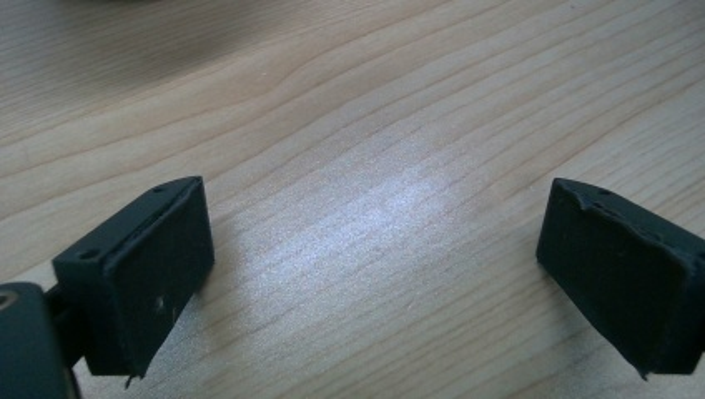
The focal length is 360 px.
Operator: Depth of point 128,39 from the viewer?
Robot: roughly 12.7 centimeters
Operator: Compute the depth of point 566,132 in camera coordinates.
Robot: roughly 11.4 centimeters
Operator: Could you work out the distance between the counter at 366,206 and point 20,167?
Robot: roughly 10.3 centimeters
